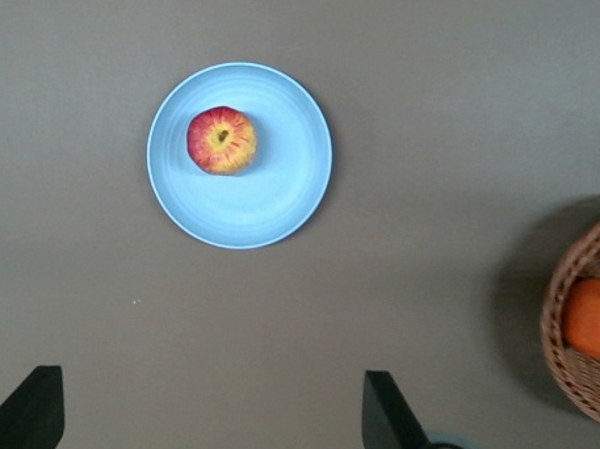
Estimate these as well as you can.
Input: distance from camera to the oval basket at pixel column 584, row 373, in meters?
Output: About 0.522 meters
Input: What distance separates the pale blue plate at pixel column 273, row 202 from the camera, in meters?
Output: About 0.562 meters
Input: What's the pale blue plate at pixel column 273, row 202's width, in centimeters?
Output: About 20.0 centimeters
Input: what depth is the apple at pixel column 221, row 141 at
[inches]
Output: About 19.9 inches
